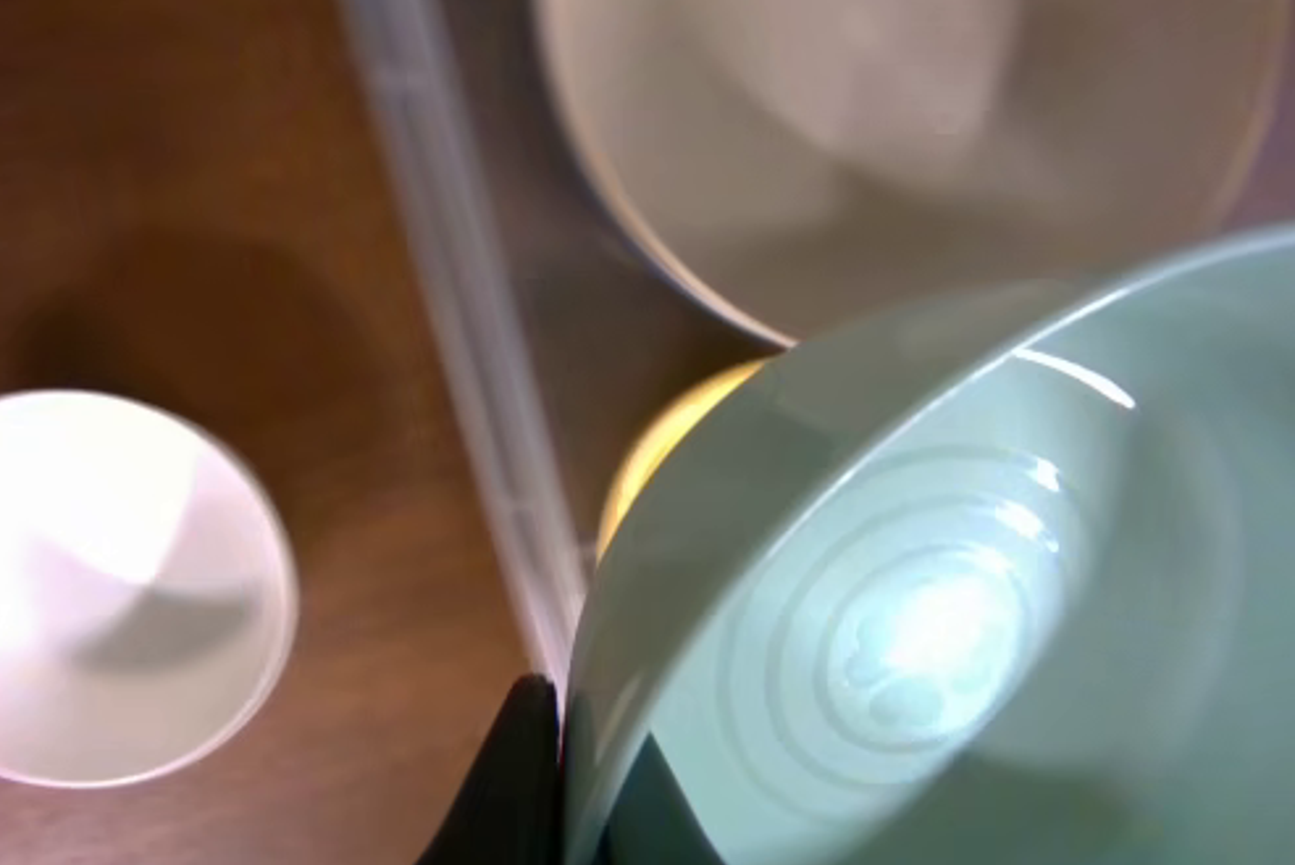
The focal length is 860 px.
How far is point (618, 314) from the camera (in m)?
0.300
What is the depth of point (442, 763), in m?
0.319
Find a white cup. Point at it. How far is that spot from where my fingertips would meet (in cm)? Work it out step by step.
Where the fingertips would meet: at (570, 720), depth: about 9.5 cm
White cup: at (69, 603), depth: about 28.8 cm
Ahead = object depth - fingertip depth = 28.8 - 9.5 = 19.3 cm
Right of the fingertips: about -17.2 cm
Down from the fingertips: about 2.9 cm
Distance = sqrt(ahead^2 + right^2 + down^2) = sqrt(19.3^2 + (-17.2)^2 + 2.9^2) = 26.0 cm
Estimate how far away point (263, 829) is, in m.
0.313
